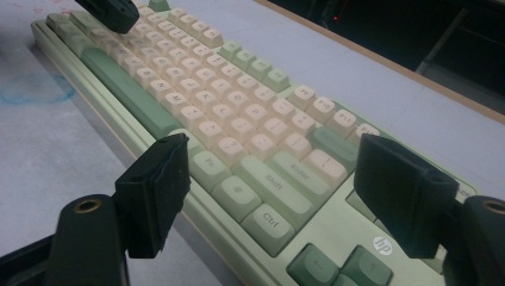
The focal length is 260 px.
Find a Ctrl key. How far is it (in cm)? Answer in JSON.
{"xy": [269, 219], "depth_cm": 12.8}
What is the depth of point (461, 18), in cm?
120.9
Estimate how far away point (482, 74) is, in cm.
122.8
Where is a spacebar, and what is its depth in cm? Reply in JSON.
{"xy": [128, 94], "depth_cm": 17.5}
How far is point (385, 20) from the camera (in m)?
1.50
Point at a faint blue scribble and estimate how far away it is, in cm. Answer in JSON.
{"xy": [33, 89], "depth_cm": 19.9}
